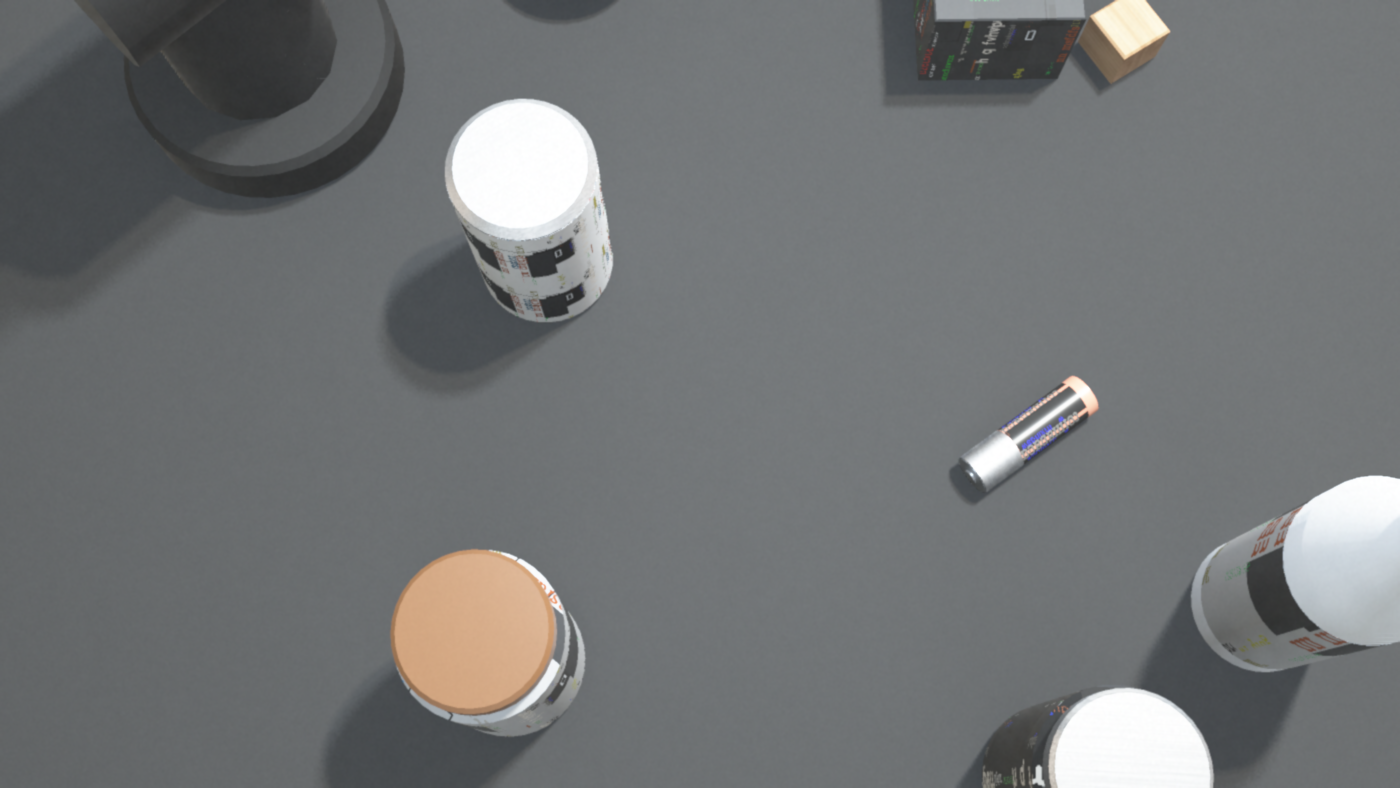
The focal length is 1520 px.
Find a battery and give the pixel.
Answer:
(1028, 434)

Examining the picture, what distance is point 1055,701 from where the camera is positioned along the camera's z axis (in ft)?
2.043

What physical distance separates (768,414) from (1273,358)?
253 mm

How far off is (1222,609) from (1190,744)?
12.5 centimetres

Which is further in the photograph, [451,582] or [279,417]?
[279,417]

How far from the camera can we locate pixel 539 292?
71.4 centimetres

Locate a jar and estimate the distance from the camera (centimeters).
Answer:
(487, 643), 59.0 centimeters

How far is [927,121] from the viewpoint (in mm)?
791

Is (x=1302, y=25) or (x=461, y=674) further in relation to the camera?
(x=1302, y=25)

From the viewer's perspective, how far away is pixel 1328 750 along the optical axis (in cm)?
70.6

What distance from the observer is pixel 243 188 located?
766 mm

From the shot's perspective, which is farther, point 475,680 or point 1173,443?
point 1173,443

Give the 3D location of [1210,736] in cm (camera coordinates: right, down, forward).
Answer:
(23.8, 16.0, 70.8)

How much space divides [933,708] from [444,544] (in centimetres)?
24.5

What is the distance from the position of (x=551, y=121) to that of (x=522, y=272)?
7.1 cm

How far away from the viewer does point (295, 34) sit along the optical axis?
711 mm

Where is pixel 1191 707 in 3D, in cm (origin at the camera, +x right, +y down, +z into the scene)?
(23.0, 14.7, 71.2)

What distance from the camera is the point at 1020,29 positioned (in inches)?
29.35

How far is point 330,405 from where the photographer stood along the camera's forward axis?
752 mm
